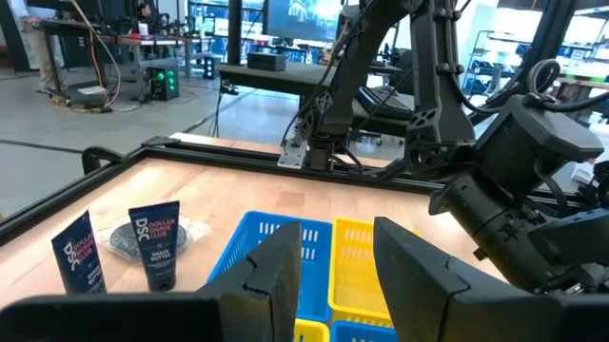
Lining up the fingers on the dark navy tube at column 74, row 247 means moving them 20.7 cm left and 9.1 cm down.
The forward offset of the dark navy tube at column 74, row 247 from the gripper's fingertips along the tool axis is 12.4 cm.
